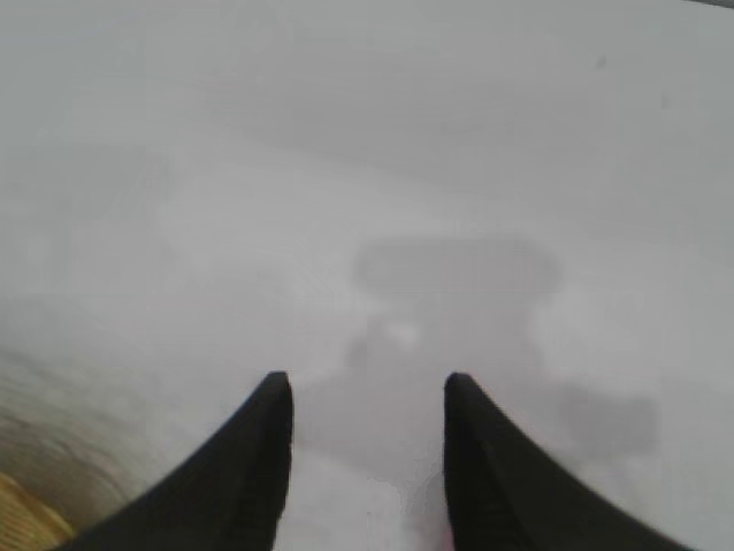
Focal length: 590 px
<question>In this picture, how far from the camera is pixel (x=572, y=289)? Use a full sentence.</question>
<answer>The distance from the camera to pixel (x=572, y=289) is 26.0 cm.</answer>
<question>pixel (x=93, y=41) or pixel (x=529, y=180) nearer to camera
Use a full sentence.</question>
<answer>In this photo, of pixel (x=93, y=41) and pixel (x=529, y=180), the one closer to the camera is pixel (x=529, y=180).</answer>
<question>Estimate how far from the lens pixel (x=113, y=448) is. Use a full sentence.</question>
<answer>The distance from the camera to pixel (x=113, y=448) is 28.6 cm.</answer>
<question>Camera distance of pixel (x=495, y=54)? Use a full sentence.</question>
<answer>Looking through the camera, pixel (x=495, y=54) is about 28.0 cm away.</answer>
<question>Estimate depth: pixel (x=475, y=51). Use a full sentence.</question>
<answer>The depth of pixel (x=475, y=51) is 28.2 cm.</answer>
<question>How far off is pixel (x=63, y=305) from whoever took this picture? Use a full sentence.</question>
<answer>The scene depth at pixel (x=63, y=305) is 29.9 cm.</answer>
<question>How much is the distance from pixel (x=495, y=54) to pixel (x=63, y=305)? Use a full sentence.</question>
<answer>Measured in 3D, the distance from pixel (x=495, y=54) to pixel (x=63, y=305) is 24.5 cm.</answer>
